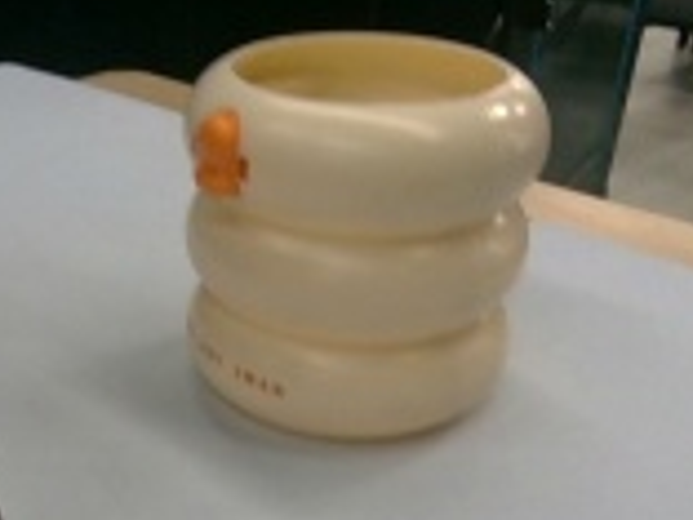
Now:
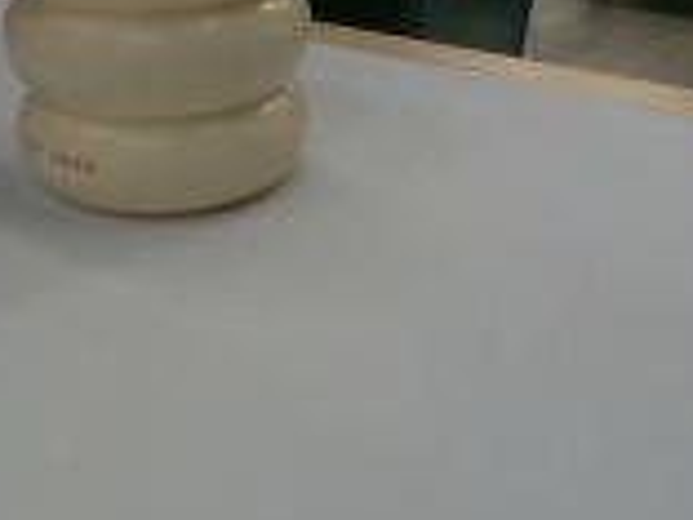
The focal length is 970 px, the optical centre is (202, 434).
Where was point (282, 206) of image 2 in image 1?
[475, 433]
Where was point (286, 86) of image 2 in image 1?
[492, 307]
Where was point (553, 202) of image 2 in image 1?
out of view
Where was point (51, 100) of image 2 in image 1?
[234, 307]
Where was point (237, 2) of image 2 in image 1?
[458, 231]
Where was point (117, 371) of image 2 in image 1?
out of view
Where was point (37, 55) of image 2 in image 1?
[227, 267]
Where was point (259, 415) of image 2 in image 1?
out of view
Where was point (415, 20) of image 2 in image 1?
hidden
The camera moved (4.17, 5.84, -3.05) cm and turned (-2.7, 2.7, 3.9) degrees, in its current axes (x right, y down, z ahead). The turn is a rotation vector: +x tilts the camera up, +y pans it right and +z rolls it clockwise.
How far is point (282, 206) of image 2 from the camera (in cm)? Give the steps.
In image 1: (475, 433)
Lens distortion: small
Without the rotation = (475, 433) rotated by (2.7, -2.7, -3.9) degrees = (424, 371)
Parallax in y = 371 - 206 = 165 px
Pixels from centre = 371 - 434 = -63 px
Depth = (focal length * move down - pixels from centre * move ahead) / parallax = (970 * 5.84 - (-63) * (-3.05)) / 165 = (5664.8 - 192.15) / 165 = 5472.65 / 165 = 33.2 cm
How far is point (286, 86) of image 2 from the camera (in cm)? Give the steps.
In image 1: (492, 307)
Lens distortion: small
Without the rotation = (492, 307) rotated by (2.7, -2.7, -3.9) degrees = (434, 244)
Parallax in y = 244 - 86 = 158 px
Pixels from centre = 244 - 434 = -190 px
Depth = (focal length * move down - pixels from centre * move ahead) / parallax = (970 * 5.84 - (-190) * (-3.05)) / 158 = (5664.8 - 579.5) / 158 = 5085.3 / 158 = 32.2 cm
